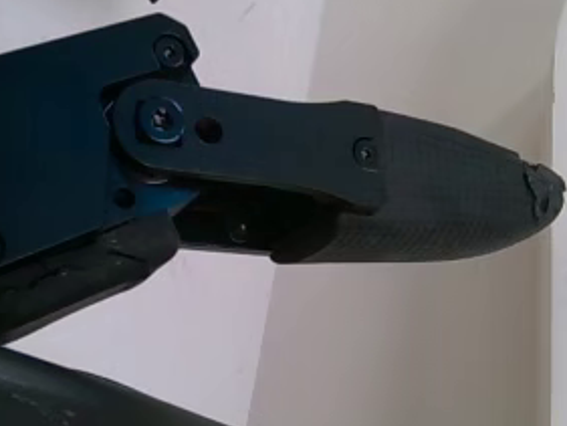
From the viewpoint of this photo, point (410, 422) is 79.0 cm away.
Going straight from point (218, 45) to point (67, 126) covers 47.7 cm.
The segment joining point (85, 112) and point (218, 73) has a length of 47.3 cm.
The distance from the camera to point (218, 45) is 55.1 cm.
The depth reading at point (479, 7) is 102.4 cm.
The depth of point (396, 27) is 102.4 cm.
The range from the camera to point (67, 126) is 8.6 cm.
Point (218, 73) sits 55.2 cm from the camera.
